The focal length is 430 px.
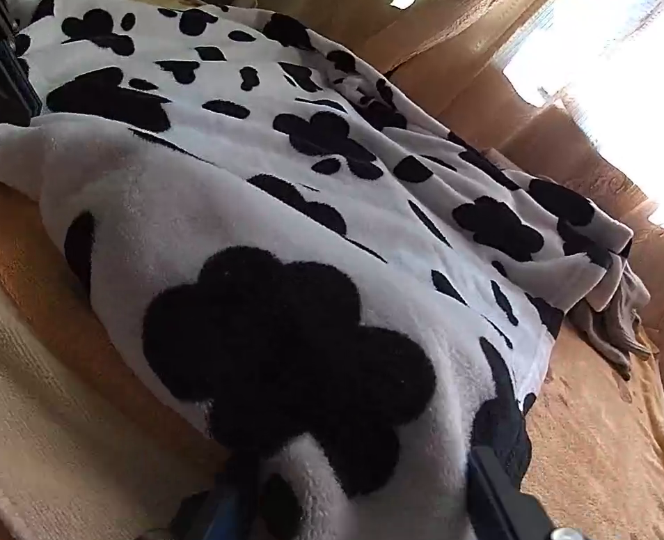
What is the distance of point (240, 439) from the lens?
104 millimetres

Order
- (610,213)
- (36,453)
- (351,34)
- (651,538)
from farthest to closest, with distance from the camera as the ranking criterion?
(351,34) → (610,213) → (651,538) → (36,453)

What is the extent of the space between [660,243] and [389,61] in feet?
1.641

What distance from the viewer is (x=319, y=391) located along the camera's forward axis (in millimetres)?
107

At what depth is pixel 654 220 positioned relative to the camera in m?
0.504

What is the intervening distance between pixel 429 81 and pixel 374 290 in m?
0.602

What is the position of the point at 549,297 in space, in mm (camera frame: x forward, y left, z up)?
(334, -186, -18)

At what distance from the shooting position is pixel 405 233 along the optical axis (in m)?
0.245

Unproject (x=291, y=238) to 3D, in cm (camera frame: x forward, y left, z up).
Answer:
(12.9, 1.2, 1.0)

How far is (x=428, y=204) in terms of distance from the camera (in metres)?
0.332

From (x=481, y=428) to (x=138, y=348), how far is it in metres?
0.109

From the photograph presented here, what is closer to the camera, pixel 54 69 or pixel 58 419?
pixel 58 419

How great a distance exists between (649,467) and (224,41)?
22.98 inches

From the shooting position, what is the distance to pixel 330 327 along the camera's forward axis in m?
0.114

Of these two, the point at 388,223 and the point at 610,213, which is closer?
the point at 388,223

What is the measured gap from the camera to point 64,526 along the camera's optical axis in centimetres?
8.3

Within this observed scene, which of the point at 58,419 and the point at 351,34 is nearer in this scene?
the point at 58,419

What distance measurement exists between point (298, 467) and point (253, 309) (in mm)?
43

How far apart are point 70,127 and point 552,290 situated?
357 mm

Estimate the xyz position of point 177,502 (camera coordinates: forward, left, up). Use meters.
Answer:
(0.105, 0.047, -0.065)

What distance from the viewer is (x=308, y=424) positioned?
104 mm

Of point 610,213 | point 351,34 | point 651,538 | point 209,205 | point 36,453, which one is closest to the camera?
point 36,453

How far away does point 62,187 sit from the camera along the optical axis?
13.5 cm
